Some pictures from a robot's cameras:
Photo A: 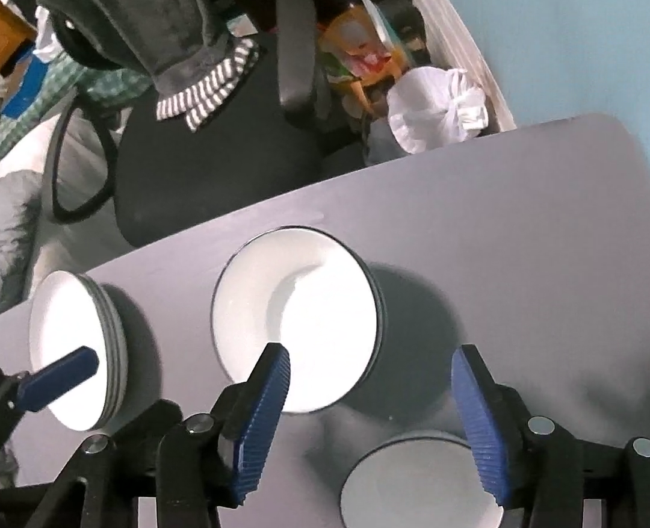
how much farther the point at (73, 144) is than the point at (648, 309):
748 mm
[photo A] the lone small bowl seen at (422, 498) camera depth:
194 mm
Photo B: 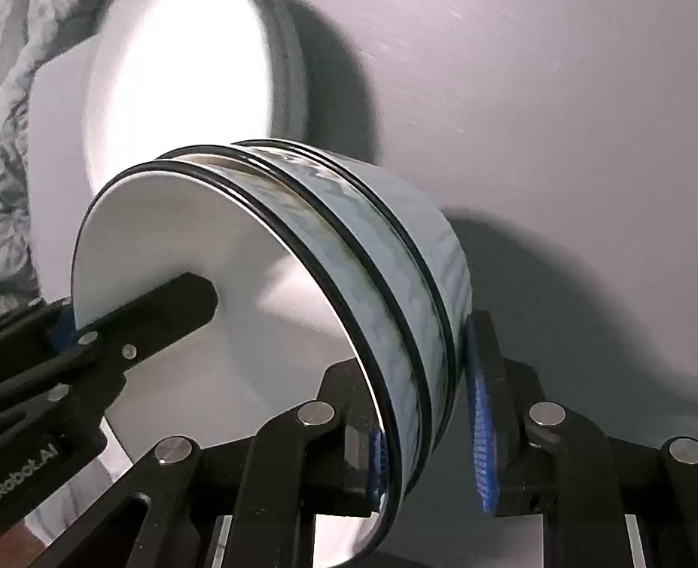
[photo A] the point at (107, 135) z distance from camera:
685 mm
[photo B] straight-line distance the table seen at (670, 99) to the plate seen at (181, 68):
264 mm
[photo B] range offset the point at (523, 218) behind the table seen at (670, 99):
45 mm
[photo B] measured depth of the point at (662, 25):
129 mm
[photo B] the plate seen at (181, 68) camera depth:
251 mm
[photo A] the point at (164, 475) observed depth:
65 mm
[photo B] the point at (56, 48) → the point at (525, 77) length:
867 mm
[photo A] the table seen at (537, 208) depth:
242 mm
